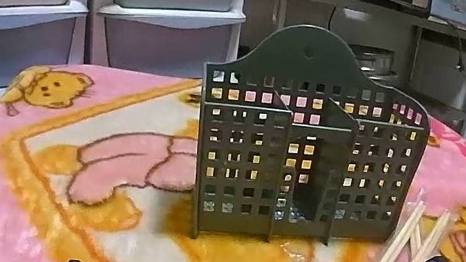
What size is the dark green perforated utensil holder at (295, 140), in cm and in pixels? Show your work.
Real size ≈ 17.9 cm
Edge pixels: (308, 238), (317, 28)
Apparent size = √((317 − 308)² + (238 − 28)²) = 210 px
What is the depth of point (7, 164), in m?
0.355
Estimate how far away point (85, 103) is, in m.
0.551
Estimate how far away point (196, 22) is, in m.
0.802
